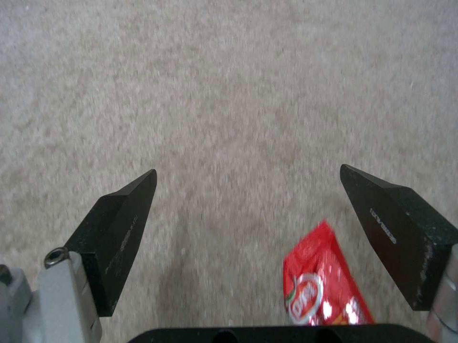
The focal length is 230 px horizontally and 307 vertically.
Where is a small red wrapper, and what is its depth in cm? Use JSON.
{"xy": [322, 294], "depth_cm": 10.3}
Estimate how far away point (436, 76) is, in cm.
20.4
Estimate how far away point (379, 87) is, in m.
0.198
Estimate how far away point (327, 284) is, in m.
0.104
